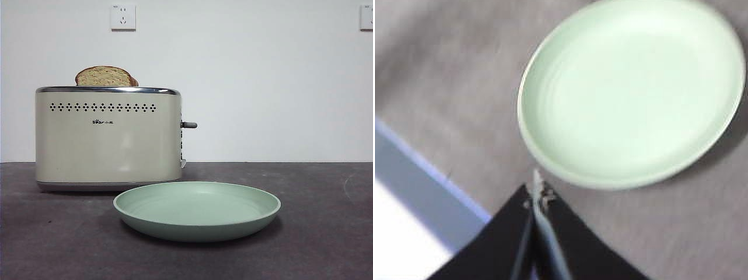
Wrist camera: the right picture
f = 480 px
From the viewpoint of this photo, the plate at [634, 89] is 17.1 in away.
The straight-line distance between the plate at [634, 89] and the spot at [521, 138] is 4.6 in.
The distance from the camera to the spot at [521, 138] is 18.3 in.
